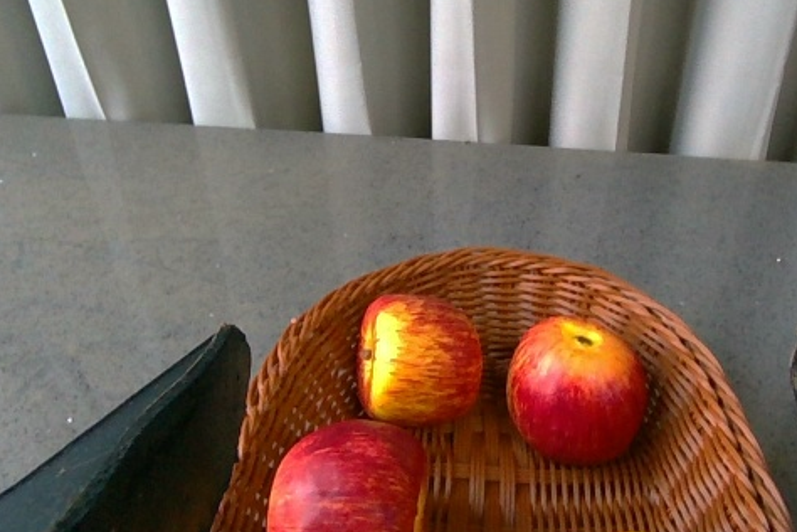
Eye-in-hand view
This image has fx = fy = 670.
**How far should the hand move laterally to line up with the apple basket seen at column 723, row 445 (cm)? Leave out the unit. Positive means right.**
11.2

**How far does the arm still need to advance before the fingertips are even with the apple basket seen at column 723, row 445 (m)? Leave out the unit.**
0.127

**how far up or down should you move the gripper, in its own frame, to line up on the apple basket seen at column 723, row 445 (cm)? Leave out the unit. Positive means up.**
-17.0

